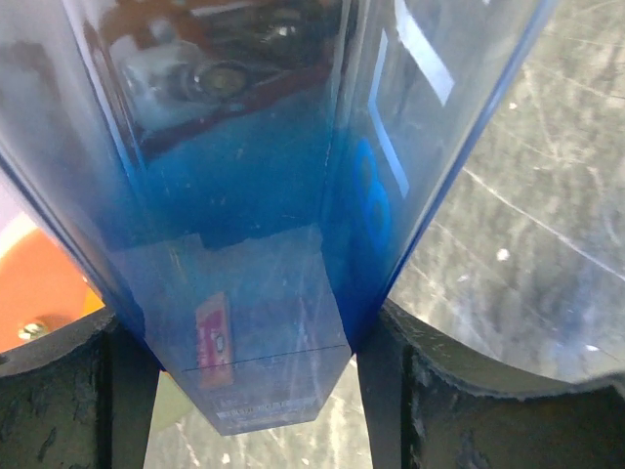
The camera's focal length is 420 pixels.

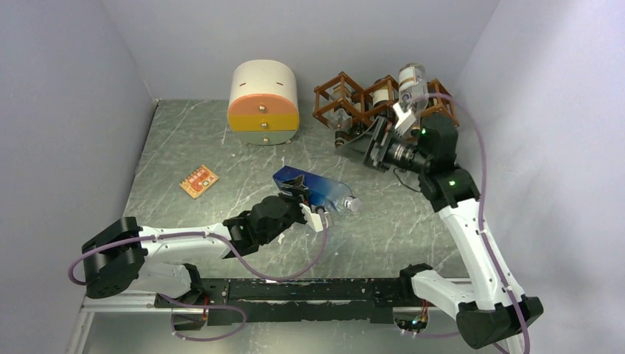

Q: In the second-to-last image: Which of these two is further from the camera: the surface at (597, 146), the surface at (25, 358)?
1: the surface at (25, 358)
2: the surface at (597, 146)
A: 2
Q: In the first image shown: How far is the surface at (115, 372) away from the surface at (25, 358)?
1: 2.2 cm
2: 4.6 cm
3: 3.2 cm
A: 1
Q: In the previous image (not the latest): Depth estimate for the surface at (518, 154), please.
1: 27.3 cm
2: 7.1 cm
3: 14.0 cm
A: 1
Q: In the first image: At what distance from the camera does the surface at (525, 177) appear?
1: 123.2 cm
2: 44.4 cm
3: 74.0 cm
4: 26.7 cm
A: 4
